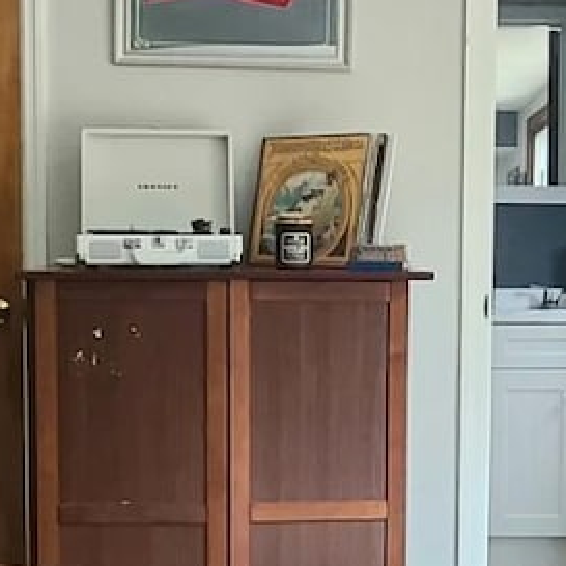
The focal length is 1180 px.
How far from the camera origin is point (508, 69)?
4085 mm

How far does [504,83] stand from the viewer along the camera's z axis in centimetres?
408

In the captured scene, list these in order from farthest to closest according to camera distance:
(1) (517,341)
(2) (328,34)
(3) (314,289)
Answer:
(1) (517,341), (2) (328,34), (3) (314,289)

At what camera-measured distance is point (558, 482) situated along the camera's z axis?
3.62 meters

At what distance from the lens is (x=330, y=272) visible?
244 cm

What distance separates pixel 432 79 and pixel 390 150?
0.22 m

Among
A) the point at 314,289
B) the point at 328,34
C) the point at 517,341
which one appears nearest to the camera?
the point at 314,289

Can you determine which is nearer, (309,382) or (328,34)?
(309,382)

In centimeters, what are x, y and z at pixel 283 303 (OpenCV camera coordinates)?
(0, 4, 245)

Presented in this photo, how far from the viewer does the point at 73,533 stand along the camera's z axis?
2492mm

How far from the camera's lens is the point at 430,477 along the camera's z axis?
2934 mm

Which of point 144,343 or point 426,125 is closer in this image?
point 144,343

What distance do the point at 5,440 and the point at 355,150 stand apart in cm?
113

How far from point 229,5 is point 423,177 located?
63cm

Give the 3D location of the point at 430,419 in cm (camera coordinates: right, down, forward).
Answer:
(37, 34, 293)

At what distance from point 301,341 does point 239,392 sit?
17 centimetres

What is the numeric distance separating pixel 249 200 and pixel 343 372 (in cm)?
63

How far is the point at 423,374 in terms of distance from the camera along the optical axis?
2.92 meters

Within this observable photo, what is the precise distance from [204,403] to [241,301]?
8.9 inches

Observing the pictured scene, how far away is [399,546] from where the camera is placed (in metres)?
2.47

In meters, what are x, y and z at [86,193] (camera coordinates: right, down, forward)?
(-0.47, -0.21, 2.83)

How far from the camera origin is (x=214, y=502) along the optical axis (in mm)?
2465

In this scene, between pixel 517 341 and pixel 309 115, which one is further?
pixel 517 341
